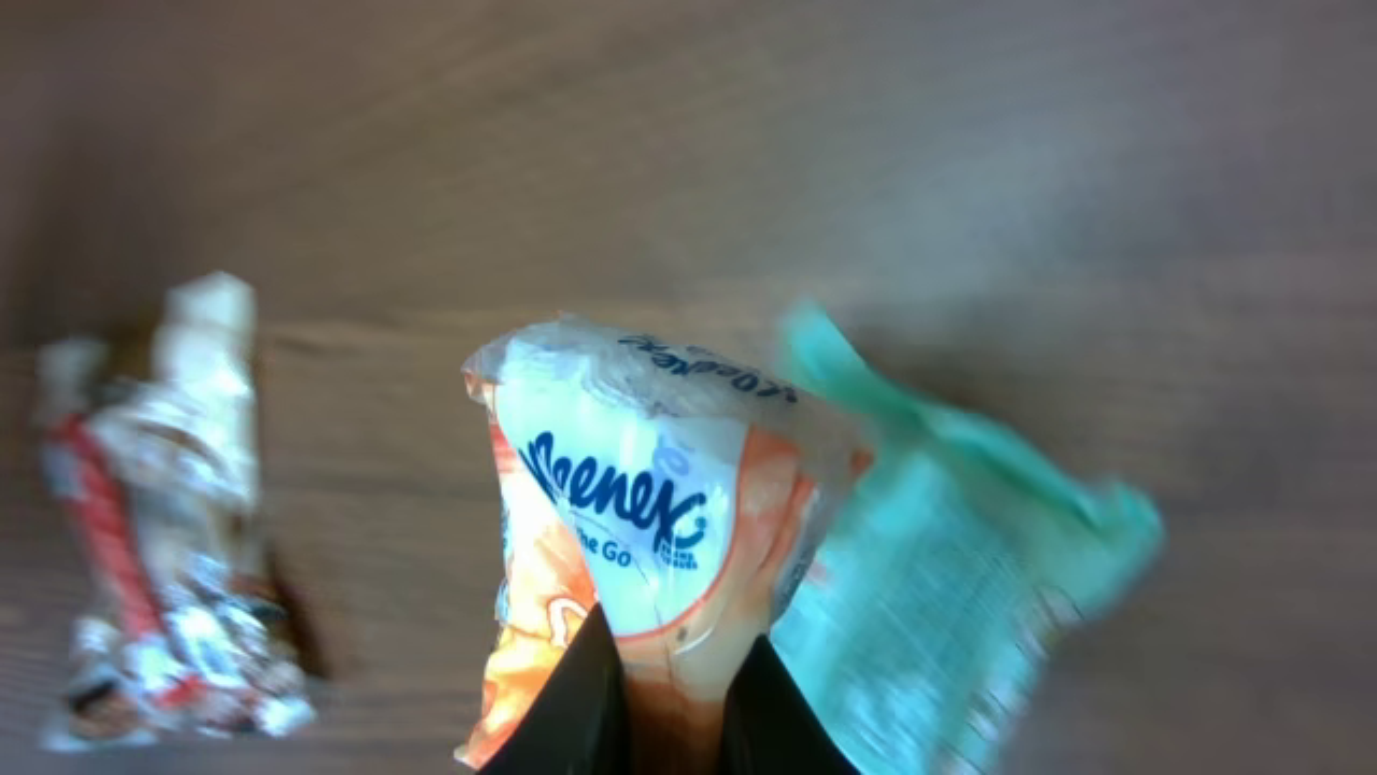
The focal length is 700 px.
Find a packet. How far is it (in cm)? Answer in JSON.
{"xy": [183, 644], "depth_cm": 32.9}
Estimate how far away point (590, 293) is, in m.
0.276
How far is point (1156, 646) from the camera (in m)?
0.215
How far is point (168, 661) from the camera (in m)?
0.332
